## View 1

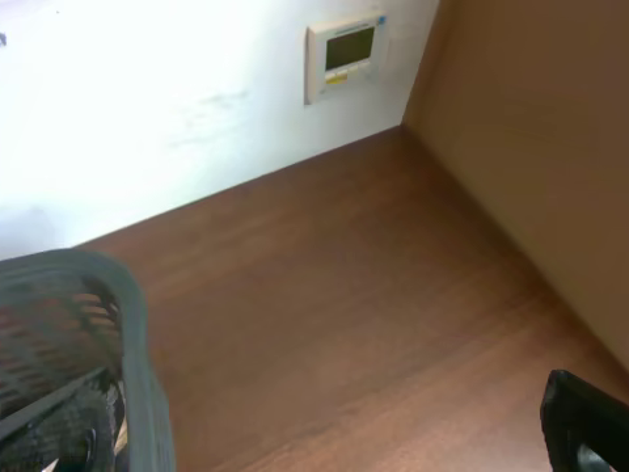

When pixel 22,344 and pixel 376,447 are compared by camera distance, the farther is pixel 376,447.
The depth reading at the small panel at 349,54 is 63.2 cm.
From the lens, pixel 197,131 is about 62.2 cm away.
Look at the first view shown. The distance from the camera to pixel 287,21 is 55.3 cm.
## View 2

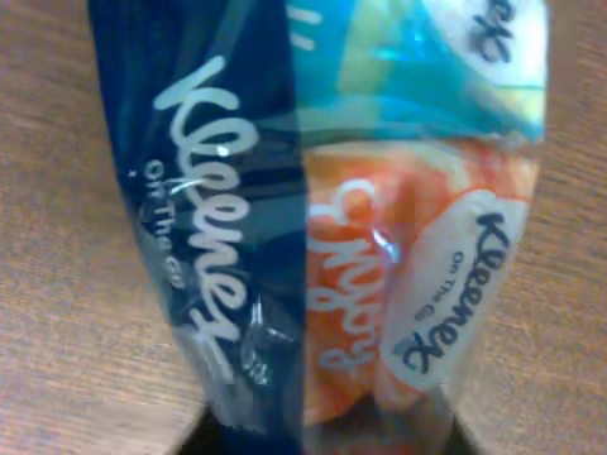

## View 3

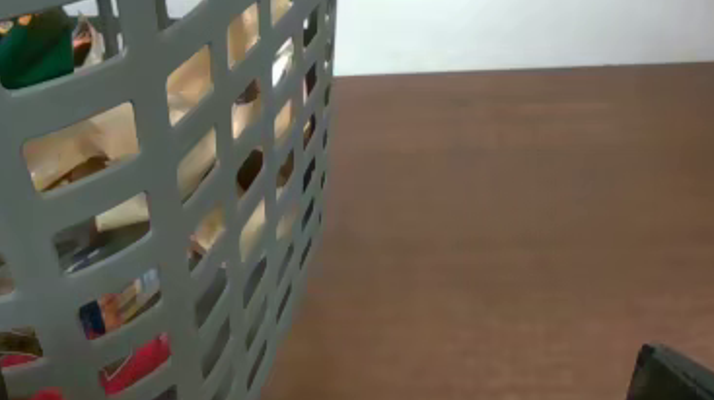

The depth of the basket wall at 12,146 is 10.8 cm.
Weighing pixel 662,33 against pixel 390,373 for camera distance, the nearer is pixel 390,373.
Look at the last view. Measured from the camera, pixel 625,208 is 42.3 cm away.
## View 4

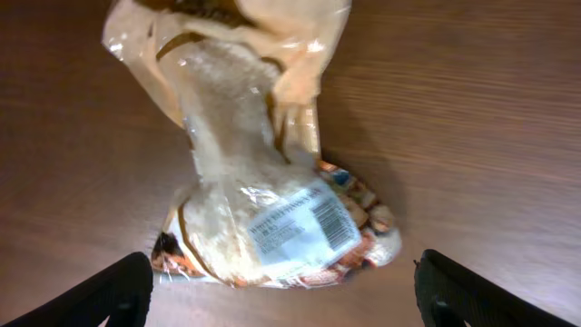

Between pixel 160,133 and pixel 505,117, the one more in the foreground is pixel 505,117.
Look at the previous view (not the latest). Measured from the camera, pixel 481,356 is 32.3 cm away.
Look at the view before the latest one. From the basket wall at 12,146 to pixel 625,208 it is 39.3 cm.
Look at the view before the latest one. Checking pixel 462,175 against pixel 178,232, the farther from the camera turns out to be pixel 462,175.
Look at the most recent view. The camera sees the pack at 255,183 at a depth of 13.9 cm.
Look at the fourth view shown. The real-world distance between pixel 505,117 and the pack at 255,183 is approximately 13.5 cm.
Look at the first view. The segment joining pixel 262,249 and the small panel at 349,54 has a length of 32.7 cm.
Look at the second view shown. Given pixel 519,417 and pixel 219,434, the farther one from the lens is pixel 519,417.
